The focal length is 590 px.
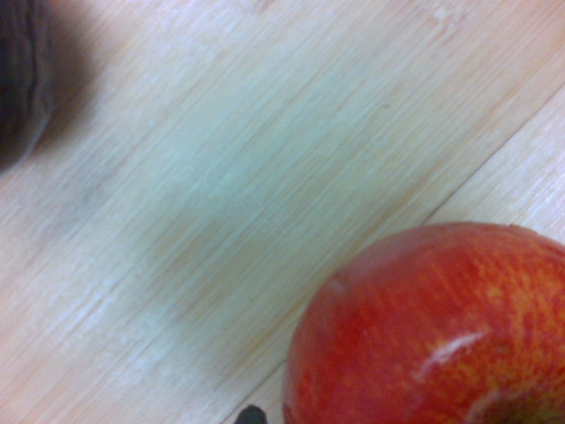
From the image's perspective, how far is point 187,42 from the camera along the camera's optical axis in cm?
14.5

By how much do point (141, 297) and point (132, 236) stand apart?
16mm

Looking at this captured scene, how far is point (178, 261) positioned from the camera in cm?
15.1

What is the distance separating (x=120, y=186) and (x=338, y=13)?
0.068 meters

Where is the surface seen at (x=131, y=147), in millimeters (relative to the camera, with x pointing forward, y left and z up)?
(148, 37, 16)

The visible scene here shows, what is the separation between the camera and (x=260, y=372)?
0.154m

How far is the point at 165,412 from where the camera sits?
15.5 centimetres

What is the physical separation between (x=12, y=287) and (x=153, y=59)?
0.221ft

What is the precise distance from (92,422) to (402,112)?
0.365 feet

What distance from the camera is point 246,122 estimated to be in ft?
0.481

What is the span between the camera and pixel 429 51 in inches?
5.64

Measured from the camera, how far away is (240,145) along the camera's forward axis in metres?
0.147

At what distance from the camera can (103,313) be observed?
0.153 meters

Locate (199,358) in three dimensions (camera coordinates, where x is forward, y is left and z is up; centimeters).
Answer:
(15.4, 2.1, -3.8)

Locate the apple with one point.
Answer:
[455,339]
